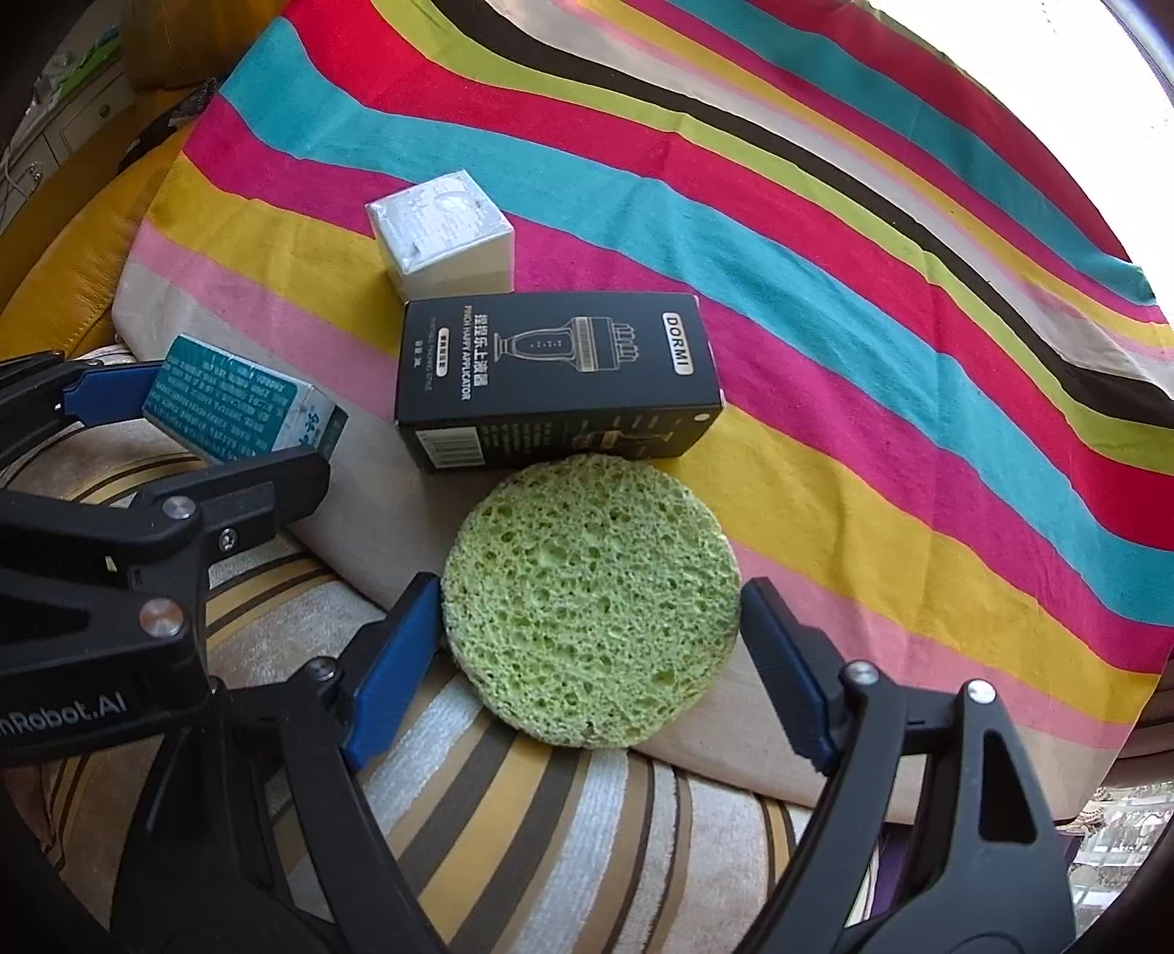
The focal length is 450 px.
The side of the image the black box near (515, 379) must move toward to reach the teal box near (226, 405) is the left.
Moving the teal box near (226, 405) over to the round green sponge requires a horizontal shift in the frame to the right.
In this shot, the vertical image direction of the round green sponge with respect to the teal box near (226, 405) is down.
For the black box near (515, 379) versus the round green sponge in the camera frame, the vertical direction is up.
